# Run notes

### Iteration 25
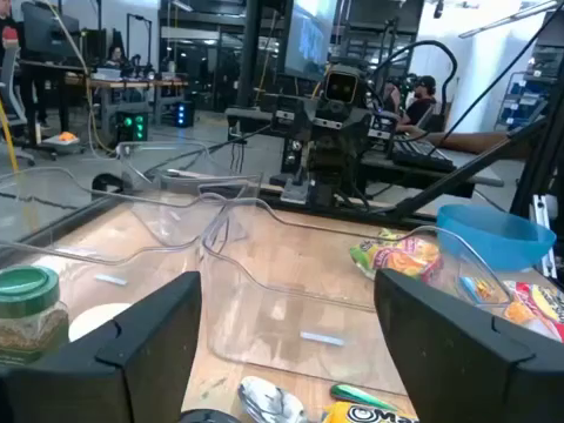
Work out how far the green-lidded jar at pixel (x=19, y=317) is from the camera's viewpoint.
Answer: 21.4 cm

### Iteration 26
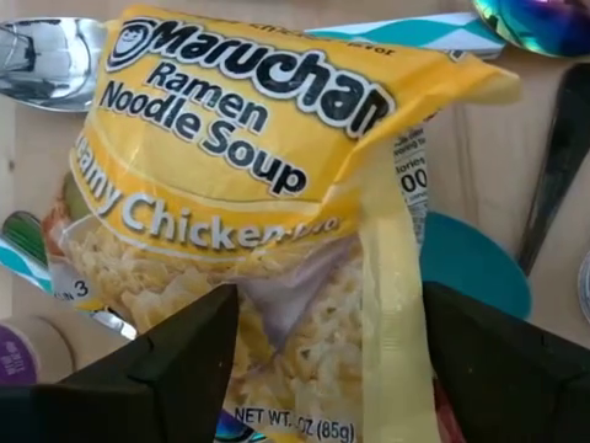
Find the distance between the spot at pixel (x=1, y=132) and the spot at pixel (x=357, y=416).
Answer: 19.0 cm
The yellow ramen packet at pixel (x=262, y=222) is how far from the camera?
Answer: 9.6 cm
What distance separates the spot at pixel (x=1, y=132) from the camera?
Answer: 17.7 cm

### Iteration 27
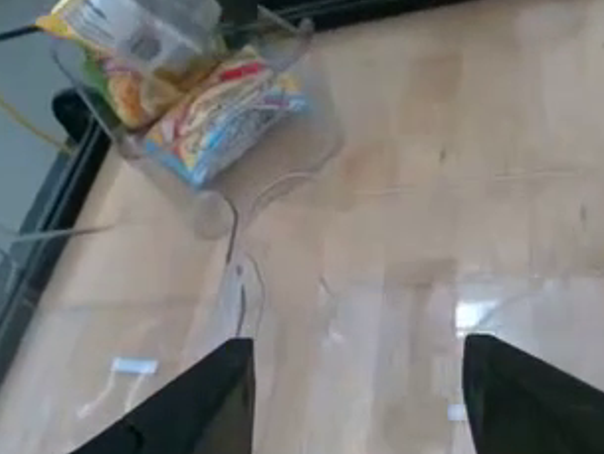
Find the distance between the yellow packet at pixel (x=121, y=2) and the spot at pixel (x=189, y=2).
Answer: 5.2 cm
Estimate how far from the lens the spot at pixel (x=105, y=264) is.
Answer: 53.6 cm

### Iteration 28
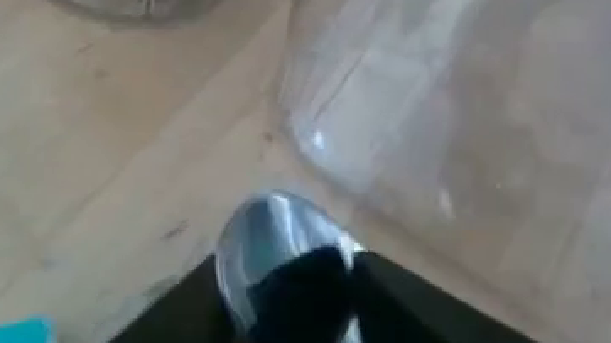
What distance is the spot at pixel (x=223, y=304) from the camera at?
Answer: 8.7 cm
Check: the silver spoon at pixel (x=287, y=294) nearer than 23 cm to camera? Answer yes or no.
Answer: Yes

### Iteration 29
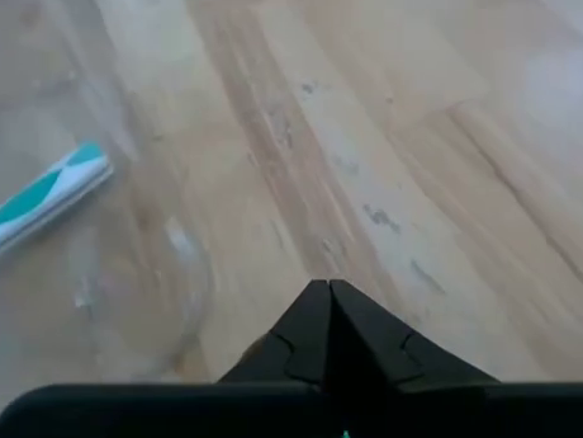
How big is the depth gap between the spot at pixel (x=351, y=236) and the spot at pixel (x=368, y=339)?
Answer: 6.0 cm
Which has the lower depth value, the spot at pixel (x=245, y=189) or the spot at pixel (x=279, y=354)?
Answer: The spot at pixel (x=279, y=354)
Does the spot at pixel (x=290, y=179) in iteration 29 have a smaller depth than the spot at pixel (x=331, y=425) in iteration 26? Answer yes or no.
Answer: No
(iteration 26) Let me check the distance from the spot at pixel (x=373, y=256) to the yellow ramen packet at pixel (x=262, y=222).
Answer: 2.8 cm
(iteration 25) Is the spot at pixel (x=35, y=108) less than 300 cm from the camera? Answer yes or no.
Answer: No
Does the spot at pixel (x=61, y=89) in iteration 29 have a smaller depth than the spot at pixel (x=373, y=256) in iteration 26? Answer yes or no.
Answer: No
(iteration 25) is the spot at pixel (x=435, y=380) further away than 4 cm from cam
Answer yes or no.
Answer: Yes
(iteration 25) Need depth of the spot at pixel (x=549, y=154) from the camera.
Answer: 67.8 cm
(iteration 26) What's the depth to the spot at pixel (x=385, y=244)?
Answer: 9.5 cm
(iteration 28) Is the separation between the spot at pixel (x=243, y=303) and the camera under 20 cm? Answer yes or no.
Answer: Yes
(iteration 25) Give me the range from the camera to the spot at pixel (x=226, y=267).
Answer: 50.3 cm
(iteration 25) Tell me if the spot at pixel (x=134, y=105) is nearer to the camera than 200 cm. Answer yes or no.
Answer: No
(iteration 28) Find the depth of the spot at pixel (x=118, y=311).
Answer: 9.9 cm
